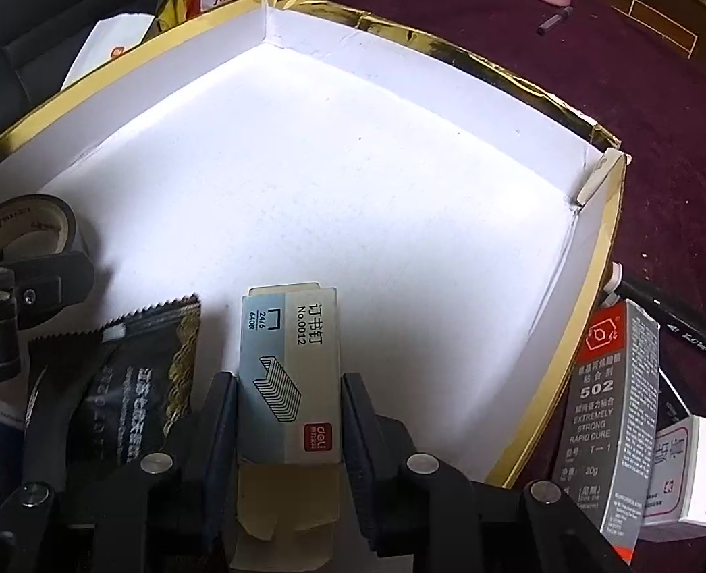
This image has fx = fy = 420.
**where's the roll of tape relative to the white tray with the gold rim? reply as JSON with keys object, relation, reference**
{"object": "roll of tape", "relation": "in", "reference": "white tray with gold rim"}

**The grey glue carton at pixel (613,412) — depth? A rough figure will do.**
0.11 m

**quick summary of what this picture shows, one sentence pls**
A black two-fingered gripper has a small cardboard box between its jaws over a white, gold-rimmed tray, with a few packaged items around it on a dark cloth.

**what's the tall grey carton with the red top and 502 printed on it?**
It's a carton of 502 rapid-cure glue.

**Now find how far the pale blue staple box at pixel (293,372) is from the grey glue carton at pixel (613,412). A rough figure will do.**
0.10 m

